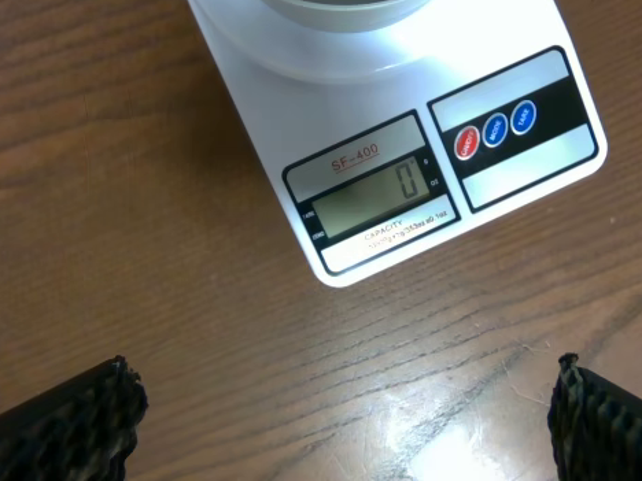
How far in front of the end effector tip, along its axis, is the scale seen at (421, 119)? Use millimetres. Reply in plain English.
The approach-axis offset between the TCP and the scale seen at (421, 119) is 135 mm.
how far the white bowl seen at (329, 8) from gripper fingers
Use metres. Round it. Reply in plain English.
From the end effector fingertips to the white bowl seen at (329, 8) it is 0.11 m.
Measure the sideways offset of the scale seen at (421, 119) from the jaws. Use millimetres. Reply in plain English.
The lateral shift required before the jaws line up with the scale seen at (421, 119) is 33 mm right.
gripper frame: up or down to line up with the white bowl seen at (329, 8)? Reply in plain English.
In the tool frame, the vertical direction toward the white bowl seen at (329, 8) is up.
